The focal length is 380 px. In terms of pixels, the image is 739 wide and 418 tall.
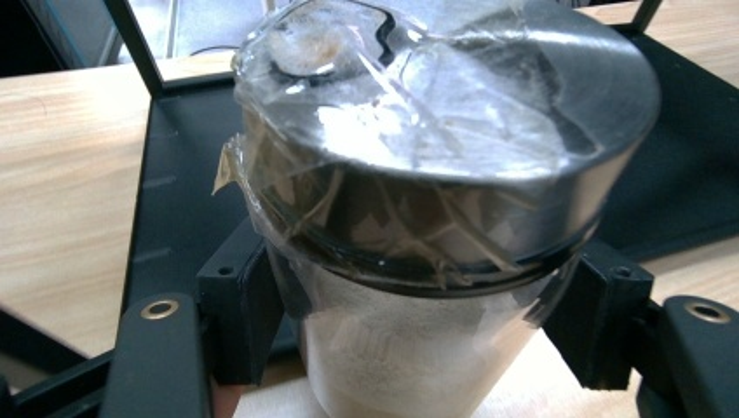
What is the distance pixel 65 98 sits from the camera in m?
0.267

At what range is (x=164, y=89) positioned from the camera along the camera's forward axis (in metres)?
0.251

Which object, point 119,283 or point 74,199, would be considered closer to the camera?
point 119,283

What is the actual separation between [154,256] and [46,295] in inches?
1.96

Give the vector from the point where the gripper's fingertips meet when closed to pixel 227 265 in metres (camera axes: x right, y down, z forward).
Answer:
(-0.037, 0.004, -0.042)

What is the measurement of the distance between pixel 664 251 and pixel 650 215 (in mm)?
22

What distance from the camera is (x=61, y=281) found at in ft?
0.559

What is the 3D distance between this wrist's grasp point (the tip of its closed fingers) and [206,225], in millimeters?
110

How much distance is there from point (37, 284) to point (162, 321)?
159 millimetres

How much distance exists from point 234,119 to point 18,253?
127 mm

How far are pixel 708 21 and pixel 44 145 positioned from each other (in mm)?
574

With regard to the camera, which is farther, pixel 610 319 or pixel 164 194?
pixel 164 194

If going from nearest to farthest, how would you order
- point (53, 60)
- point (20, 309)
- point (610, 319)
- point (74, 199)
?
1. point (610, 319)
2. point (20, 309)
3. point (74, 199)
4. point (53, 60)

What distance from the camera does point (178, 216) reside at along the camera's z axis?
183mm

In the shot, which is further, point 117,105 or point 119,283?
point 117,105

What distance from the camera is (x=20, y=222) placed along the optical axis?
19.2 cm

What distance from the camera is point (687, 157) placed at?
0.222 metres

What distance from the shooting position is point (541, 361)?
151 millimetres

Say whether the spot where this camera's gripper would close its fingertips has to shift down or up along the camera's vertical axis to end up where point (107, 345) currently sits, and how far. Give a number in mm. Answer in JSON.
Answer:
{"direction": "down", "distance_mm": 49}

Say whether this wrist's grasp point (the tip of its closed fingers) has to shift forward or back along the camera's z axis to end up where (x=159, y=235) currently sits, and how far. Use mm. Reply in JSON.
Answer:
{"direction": "forward", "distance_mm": 63}

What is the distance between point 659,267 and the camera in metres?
0.183

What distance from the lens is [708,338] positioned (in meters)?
0.055

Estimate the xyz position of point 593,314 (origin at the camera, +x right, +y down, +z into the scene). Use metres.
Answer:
(0.043, 0.020, 0.071)

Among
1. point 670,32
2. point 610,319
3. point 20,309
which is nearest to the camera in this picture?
point 610,319

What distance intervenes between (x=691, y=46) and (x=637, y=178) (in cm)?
22.8

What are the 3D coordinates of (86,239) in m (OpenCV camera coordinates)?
(-0.140, 0.016, 0.186)

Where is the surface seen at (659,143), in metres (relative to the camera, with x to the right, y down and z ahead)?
(0.180, -0.040, 0.230)
